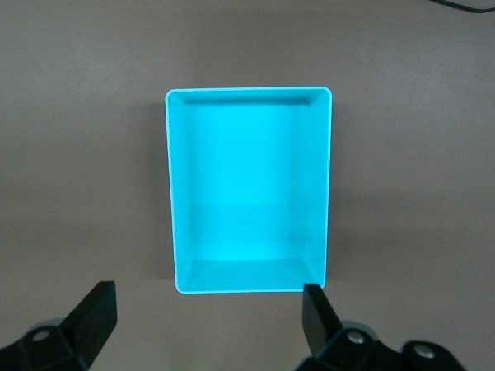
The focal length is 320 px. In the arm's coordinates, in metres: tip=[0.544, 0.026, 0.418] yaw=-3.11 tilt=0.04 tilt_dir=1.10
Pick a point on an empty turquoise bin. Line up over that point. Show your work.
Empty turquoise bin: at (248, 190)
Spot straight below the gripper: (229, 173)
Error right in the picture ≈ 0.033 m
Error up in the picture ≈ -0.030 m
Picture right, in the arm's axes = (cos(yaw), sin(yaw)) = (cos(-3.11), sin(-3.11)) = (-1.000, -0.032)
Picture up, in the arm's axes = (-sin(yaw), cos(yaw)) = (0.032, -1.000)
Move = error right × picture right + error up × picture up = 0.033 × (-1.000, -0.032) + (-0.030) × (0.032, -1.000) = (-0.034, 0.029) m
Goal = tip + move = (0.544, 0.026) + (-0.034, 0.029) = (0.510, 0.055) m
Length of the move = √((-0.034)² + 0.029²) = 0.045 m
Lined up to begin with (within 0.02 m)? 0.045 ≥ 0.02, so no
